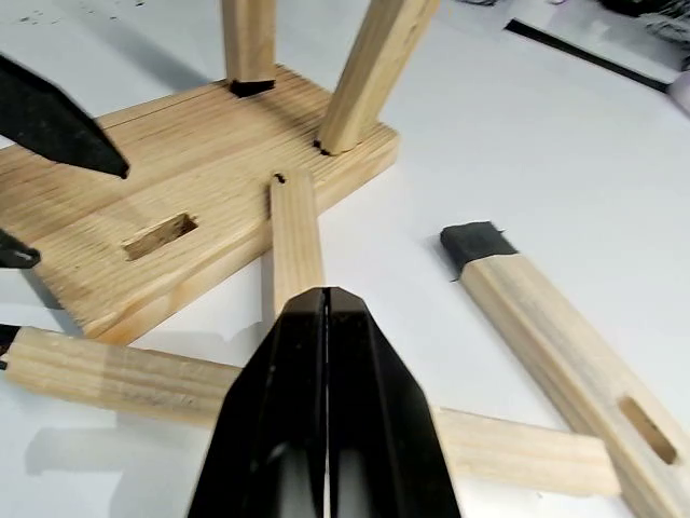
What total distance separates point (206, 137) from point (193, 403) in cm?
16.4

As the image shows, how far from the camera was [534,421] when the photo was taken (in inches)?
5.97

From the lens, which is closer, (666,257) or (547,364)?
(547,364)

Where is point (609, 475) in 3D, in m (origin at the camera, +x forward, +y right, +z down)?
(0.125, 0.105, 0.076)

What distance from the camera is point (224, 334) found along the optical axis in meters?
0.156

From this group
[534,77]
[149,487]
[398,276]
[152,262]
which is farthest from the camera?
[534,77]

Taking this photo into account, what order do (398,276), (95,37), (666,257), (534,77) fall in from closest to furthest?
(398,276) → (666,257) → (95,37) → (534,77)

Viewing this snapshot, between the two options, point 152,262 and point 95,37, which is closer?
point 152,262

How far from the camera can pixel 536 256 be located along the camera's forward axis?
0.720 ft

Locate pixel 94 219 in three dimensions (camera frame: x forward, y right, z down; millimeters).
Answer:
(157, -116, -28)

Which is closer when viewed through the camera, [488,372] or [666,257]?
[488,372]

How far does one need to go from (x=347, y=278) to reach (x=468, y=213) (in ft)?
0.368

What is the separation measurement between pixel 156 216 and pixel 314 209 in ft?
0.261

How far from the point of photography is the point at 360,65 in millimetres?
176

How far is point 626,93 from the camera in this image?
16.43 inches

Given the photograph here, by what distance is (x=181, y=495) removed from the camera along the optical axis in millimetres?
118

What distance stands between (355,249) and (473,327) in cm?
8.0

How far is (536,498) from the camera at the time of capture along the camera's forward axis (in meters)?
0.132

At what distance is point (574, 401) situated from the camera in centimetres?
15.2

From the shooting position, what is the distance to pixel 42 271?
138mm

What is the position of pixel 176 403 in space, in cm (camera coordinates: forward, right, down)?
(12.0, -5.9, 4.6)

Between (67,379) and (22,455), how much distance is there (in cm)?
3.6

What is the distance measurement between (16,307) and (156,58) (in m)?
0.260
